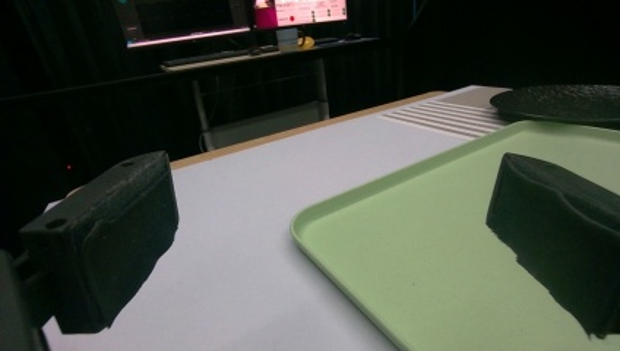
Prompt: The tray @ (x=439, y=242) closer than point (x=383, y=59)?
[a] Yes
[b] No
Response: a

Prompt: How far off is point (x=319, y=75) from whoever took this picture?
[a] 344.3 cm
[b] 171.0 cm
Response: b

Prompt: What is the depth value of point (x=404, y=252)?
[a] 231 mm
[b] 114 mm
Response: a

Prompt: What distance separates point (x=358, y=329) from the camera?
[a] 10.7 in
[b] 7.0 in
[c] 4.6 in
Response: b

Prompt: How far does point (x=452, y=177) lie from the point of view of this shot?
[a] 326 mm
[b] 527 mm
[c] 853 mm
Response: a

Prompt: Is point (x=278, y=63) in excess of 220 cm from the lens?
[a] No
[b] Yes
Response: a

